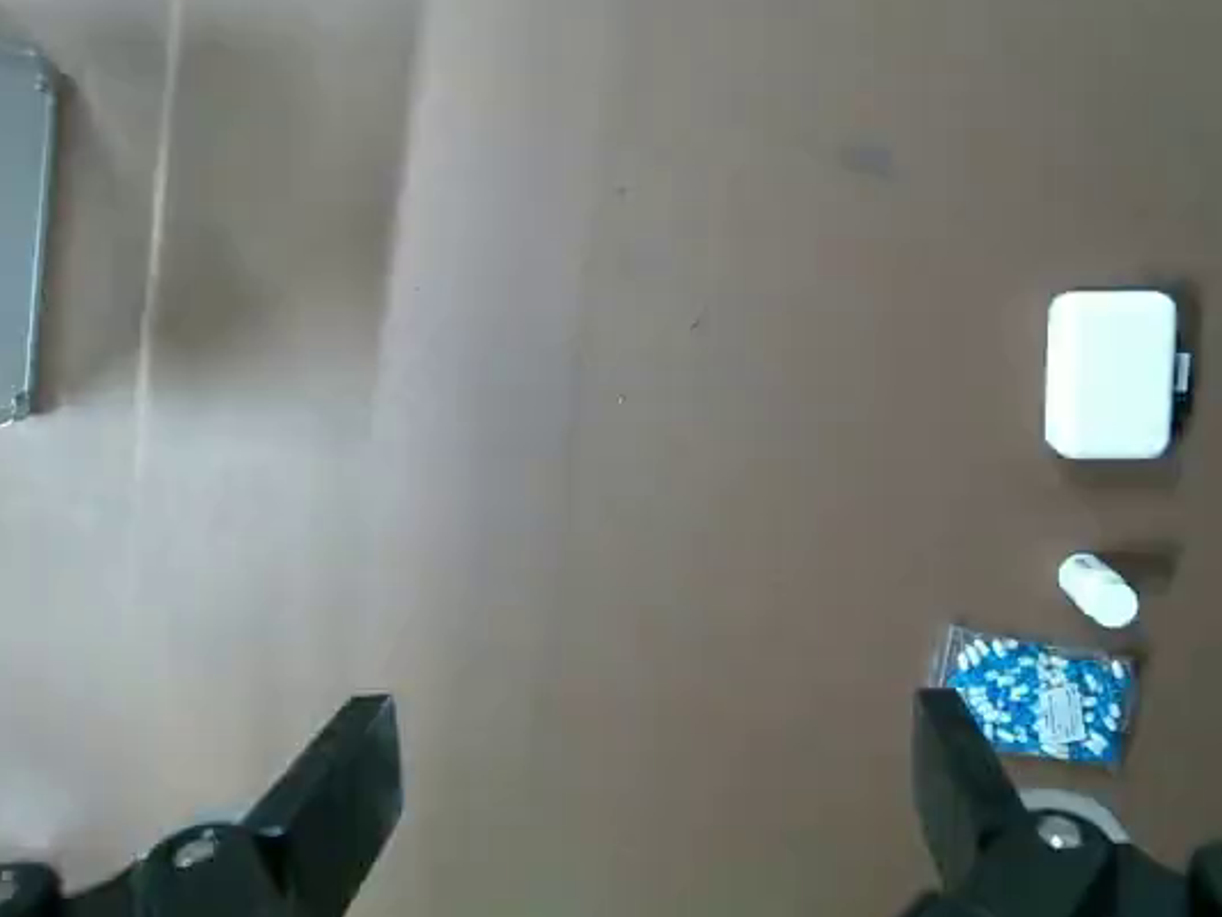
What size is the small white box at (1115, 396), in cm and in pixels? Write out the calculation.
True span: about 10.9 cm
Edge pixels: (1115, 290), (1115, 459)
Apparent span = 459 - 290 = 169 px
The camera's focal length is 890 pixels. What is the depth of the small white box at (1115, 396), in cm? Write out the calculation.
Depth = focal length * true span / apparent span = 890 * 10.9 / 169 = 57.4 cm
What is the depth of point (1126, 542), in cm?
61.1
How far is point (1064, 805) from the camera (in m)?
0.637
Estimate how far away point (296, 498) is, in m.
0.624
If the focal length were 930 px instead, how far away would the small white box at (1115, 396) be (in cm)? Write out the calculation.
Depth = focal length * true span / apparent span = 930 * 10.9 / 169 = 60.0 cm
